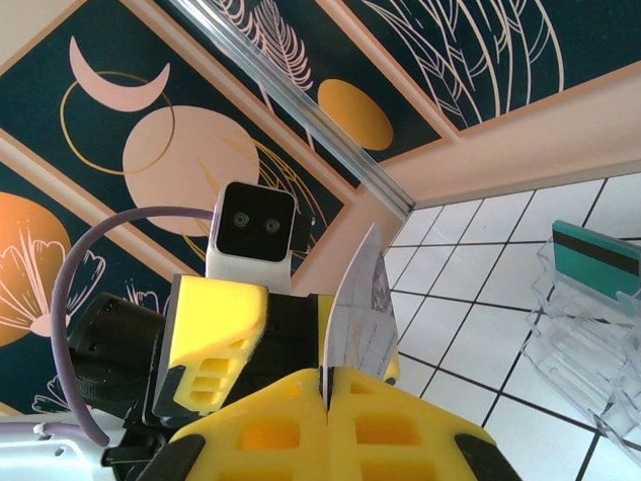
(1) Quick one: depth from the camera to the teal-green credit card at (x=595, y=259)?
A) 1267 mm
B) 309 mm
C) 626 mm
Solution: B) 309 mm
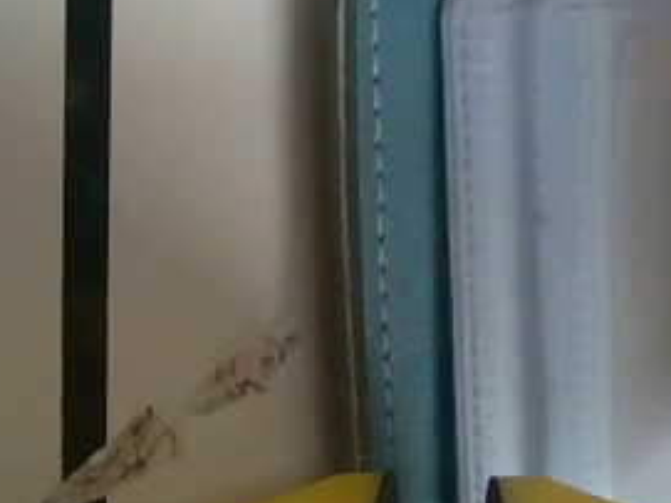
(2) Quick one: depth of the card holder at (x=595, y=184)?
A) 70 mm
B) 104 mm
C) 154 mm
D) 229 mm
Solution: B) 104 mm
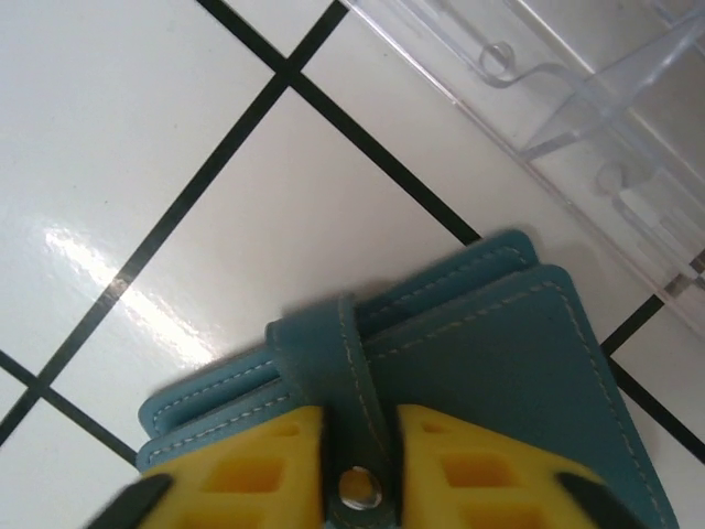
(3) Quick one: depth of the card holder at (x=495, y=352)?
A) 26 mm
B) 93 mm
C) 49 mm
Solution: B) 93 mm
